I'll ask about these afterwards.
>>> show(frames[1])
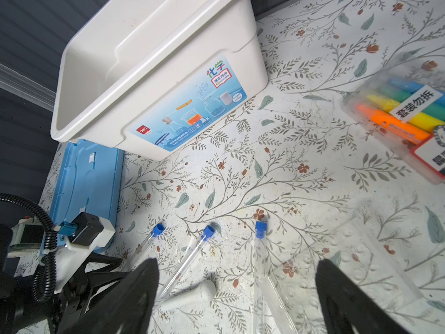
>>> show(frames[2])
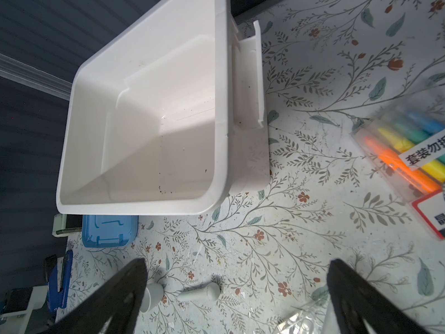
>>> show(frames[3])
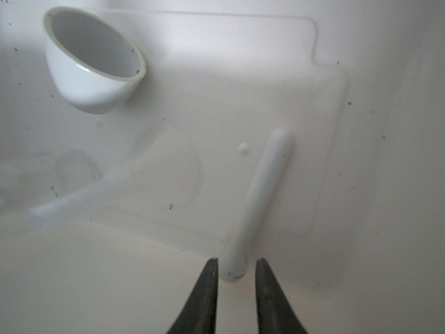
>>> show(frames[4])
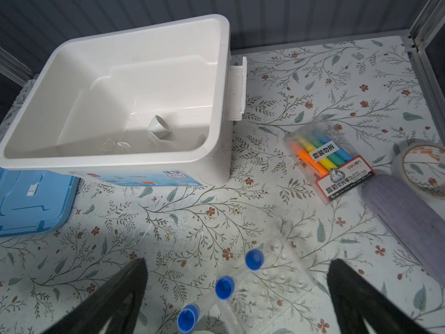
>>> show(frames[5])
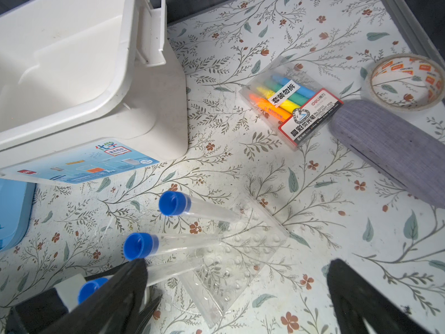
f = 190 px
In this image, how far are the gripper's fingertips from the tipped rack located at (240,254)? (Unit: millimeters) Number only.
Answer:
175
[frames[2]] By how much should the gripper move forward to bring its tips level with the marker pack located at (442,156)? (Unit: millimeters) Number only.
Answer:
113
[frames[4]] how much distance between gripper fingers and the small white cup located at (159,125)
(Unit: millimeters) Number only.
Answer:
381
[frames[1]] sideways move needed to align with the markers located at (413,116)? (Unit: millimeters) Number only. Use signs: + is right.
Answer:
+210
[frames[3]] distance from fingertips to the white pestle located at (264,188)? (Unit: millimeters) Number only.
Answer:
49
